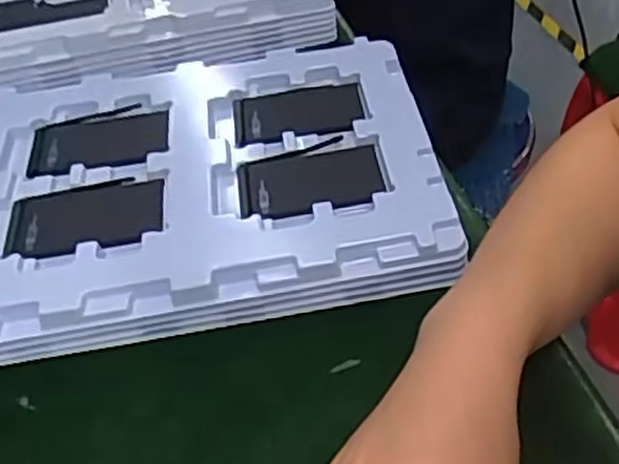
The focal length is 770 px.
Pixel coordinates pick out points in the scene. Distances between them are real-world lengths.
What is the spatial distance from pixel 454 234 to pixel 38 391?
21.6 centimetres

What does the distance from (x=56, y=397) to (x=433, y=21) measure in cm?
75.9

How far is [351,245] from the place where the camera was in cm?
39.7

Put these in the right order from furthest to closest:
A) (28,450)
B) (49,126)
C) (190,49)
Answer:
(190,49) → (49,126) → (28,450)

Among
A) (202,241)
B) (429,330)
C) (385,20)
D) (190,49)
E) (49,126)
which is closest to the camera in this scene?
(429,330)

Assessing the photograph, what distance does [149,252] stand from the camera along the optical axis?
16.33 inches

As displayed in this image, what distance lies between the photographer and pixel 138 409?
37.7cm

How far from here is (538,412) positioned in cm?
34.3

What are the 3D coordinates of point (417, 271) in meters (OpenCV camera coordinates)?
(0.056, 0.020, 0.395)

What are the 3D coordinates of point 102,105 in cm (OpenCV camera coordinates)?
(-13.0, -8.1, 52.0)

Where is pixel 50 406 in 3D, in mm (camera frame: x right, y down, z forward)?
(-119, 82, 383)

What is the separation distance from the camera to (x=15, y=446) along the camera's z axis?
0.369m

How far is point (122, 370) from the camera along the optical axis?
15.61 inches

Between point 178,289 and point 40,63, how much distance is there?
0.246m

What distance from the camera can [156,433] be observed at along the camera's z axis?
1.201 feet

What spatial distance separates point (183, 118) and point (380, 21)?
52.0 centimetres

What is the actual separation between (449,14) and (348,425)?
76.4 centimetres

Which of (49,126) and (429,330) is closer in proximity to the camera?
(429,330)

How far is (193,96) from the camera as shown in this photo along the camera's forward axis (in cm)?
51.9

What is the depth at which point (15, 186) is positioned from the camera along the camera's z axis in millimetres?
470

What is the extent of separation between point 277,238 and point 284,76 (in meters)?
0.156

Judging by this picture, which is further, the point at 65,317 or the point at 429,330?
the point at 65,317

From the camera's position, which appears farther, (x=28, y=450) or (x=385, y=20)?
(x=385, y=20)
